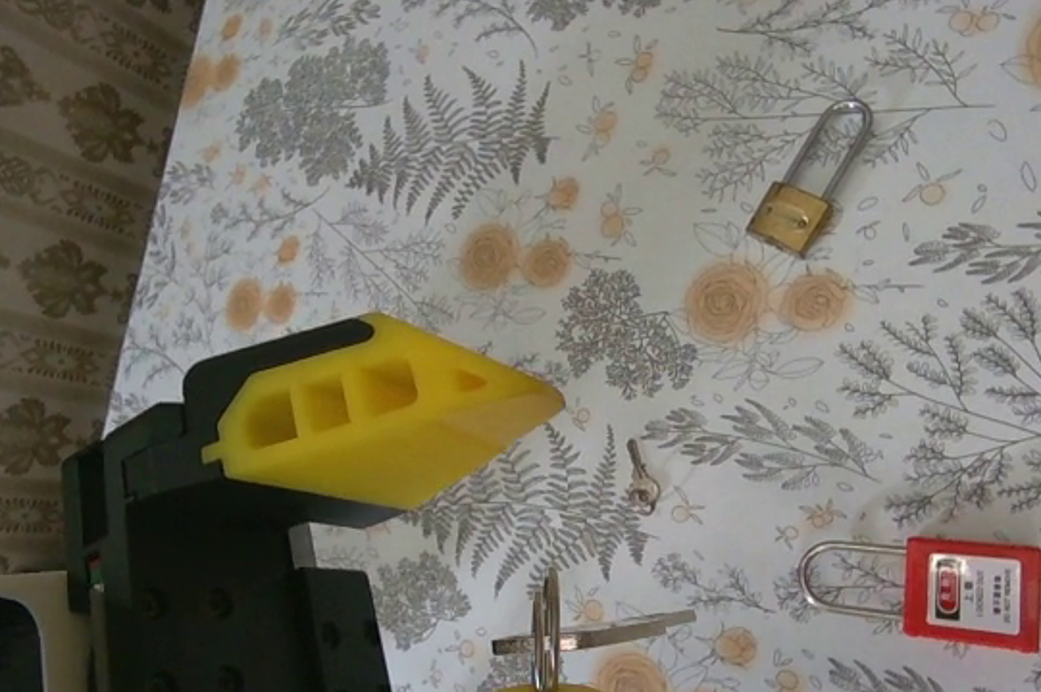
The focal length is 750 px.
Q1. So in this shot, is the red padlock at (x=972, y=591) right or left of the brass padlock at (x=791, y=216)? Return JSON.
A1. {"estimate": "right"}

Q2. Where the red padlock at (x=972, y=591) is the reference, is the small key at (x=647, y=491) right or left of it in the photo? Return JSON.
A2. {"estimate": "left"}

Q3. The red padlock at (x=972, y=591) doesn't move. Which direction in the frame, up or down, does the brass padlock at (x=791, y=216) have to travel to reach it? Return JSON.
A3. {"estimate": "down"}

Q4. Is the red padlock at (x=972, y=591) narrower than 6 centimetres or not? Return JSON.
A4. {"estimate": true}

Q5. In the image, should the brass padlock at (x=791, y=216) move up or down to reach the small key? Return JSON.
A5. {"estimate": "down"}

